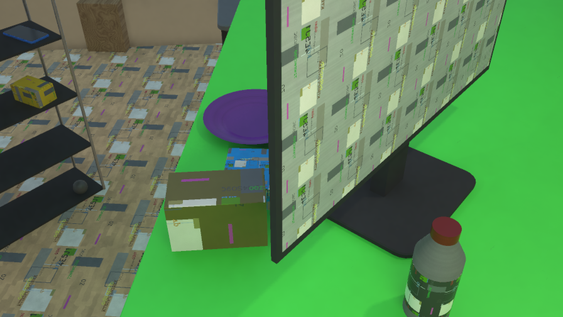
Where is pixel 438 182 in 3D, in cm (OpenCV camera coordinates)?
(23.8, 3.7, 80.4)

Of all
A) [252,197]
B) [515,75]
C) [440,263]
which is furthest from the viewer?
[515,75]

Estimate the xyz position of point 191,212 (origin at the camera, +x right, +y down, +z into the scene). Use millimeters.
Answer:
(-114, 68, 667)

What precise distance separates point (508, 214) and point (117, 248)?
149.3cm

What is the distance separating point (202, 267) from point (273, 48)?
0.368 metres

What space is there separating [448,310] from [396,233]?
5.53 inches

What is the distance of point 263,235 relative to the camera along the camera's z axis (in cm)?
70.2

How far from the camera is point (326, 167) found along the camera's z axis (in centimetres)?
56.6

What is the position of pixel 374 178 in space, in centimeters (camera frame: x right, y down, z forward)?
(13.5, 3.0, 77.3)

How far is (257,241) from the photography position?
0.709 m

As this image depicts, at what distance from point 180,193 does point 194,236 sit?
0.061 m

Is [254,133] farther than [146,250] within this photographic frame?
Yes

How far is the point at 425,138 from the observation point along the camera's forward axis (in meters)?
0.914

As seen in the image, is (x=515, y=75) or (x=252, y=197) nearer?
(x=252, y=197)

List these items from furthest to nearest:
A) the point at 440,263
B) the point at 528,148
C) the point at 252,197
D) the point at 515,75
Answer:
the point at 515,75 → the point at 528,148 → the point at 252,197 → the point at 440,263

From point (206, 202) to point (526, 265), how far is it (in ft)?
1.384

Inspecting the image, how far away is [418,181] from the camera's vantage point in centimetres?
80.7

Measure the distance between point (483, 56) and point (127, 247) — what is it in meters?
1.463

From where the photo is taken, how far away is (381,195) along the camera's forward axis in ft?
2.557

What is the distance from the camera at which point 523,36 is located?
4.063ft

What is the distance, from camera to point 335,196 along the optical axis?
2.020ft

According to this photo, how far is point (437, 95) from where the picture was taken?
0.754 metres
